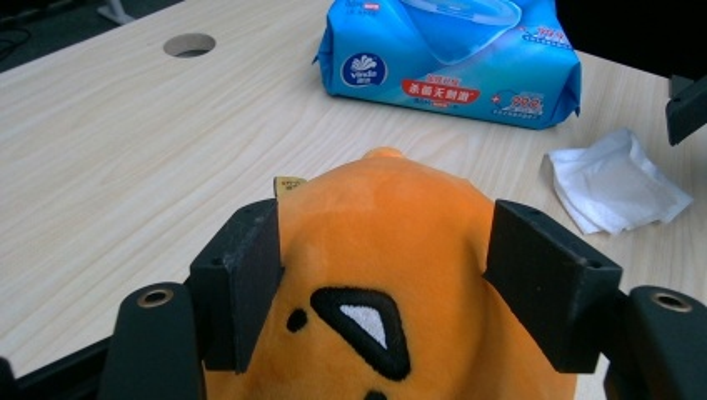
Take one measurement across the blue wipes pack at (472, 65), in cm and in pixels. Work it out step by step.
True size ≈ 19.3 cm
Endpoints: (319, 65), (579, 65)
Size in the image = 579 - 319 = 260 px
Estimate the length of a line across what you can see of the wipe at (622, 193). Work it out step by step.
True size ≈ 6.7 cm
Endpoints: (605, 136), (633, 227)
Size in the image = √((633 - 605)² + (227 - 136)²) = 95 px
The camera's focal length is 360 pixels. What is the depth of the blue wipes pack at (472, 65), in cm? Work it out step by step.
Depth = focal length × true size / size in the image = 360 × 19.3 / 260 = 26.7 cm
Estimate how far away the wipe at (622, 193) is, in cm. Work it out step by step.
Depth = focal length × true size / size in the image = 360 × 6.7 / 95 = 25.4 cm
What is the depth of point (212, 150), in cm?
26.5
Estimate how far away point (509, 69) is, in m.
0.26
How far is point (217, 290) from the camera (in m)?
0.07
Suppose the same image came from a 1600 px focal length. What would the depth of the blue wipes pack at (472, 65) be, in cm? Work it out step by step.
Depth = focal length × true size / size in the image = 1600 × 19.3 / 260 = 118.8 cm
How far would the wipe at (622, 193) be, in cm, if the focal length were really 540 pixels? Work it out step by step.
Depth = focal length × true size / size in the image = 540 × 6.7 / 95 = 38.1 cm
